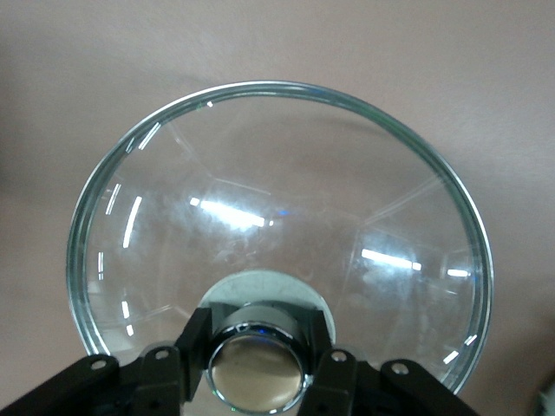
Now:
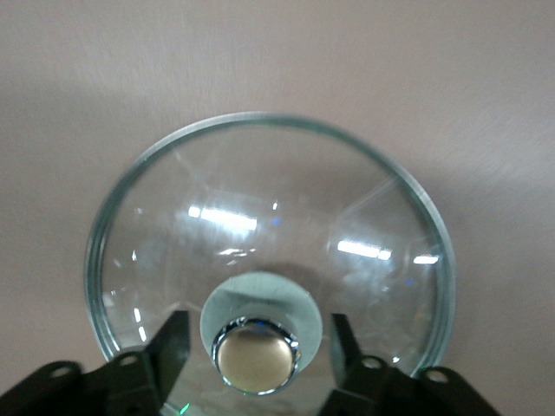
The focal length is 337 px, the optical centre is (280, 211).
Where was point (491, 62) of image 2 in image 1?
[416, 120]
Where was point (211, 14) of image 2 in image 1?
[235, 75]
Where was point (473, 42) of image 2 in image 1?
[405, 107]
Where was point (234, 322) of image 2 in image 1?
moved
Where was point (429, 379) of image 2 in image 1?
on the gripper
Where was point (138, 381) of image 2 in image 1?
on the gripper
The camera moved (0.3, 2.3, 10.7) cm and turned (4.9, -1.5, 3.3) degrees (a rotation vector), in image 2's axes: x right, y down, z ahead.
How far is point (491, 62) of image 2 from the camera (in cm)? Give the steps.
In image 1: (416, 120)
Lens distortion: small
With the camera's turn undone = (416, 120) rotated by (-4.9, 1.5, -3.3) degrees = (419, 142)
Disparity in y = 142 − 62 = 80 px
Pixels from centre = 142 − 211 = -69 px
Depth = (focal length × move down − pixels from centre × move ahead) ÷ disparity = (337 × 2.3 − (-69) × 10.7) ÷ 80 = (775.1 − (-738.3)) ÷ 80 = 1513.4 ÷ 80 = 18.9 cm
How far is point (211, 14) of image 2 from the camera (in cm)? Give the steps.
In image 1: (235, 75)
Lens distortion: small
With the camera's turn undone = (235, 75) rotated by (-4.9, 1.5, -3.3) degrees = (238, 110)
Disparity in y = 110 − 14 = 96 px
Pixels from centre = 110 − 211 = -101 px
Depth = (focal length × move down − pixels from centre × move ahead) ÷ disparity = (337 × 2.3 − (-101) × 10.7) ÷ 96 = (775.1 − (-1080.7)) ÷ 96 = 1855.8 ÷ 96 = 19.3 cm
